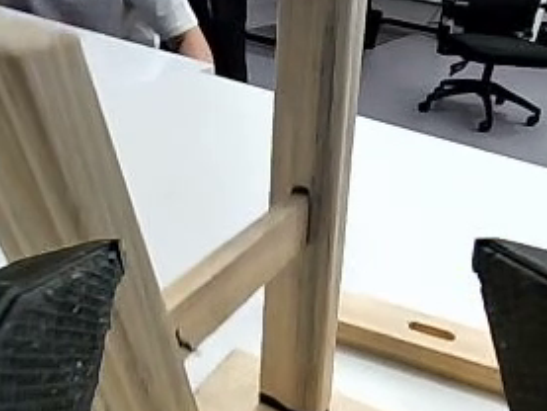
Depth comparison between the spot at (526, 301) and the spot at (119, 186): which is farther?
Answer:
The spot at (119, 186)
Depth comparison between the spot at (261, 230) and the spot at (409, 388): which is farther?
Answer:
The spot at (409, 388)
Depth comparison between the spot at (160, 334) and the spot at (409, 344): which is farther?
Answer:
The spot at (409, 344)
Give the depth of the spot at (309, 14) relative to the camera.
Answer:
Approx. 22.9 cm
